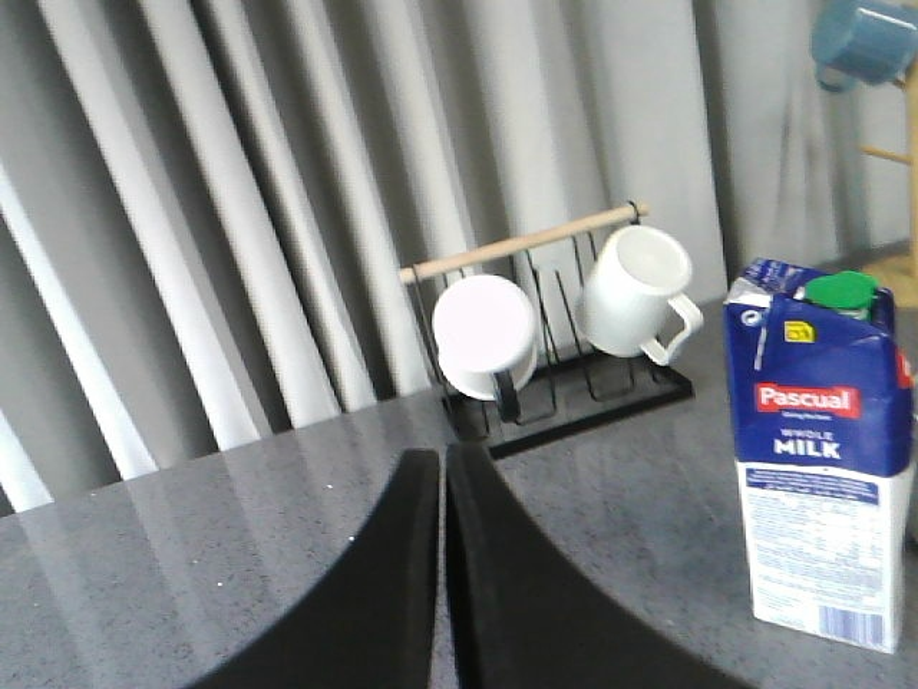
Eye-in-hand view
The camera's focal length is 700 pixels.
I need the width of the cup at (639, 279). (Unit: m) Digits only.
0.107

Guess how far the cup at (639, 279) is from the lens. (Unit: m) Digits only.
0.604

